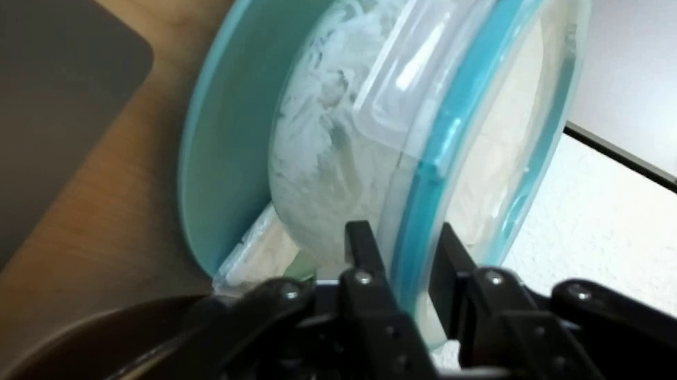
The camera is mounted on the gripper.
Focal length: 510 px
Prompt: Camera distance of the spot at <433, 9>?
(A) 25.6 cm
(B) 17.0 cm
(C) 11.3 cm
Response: B

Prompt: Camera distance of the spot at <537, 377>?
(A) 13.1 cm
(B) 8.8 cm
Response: B

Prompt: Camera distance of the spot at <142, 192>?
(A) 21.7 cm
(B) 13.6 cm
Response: A

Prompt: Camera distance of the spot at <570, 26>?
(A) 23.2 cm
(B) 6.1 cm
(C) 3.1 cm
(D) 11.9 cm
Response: A

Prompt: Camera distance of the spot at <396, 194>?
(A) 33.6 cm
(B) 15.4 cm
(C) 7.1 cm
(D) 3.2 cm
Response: B

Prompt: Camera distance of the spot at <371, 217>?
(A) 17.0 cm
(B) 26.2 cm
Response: A

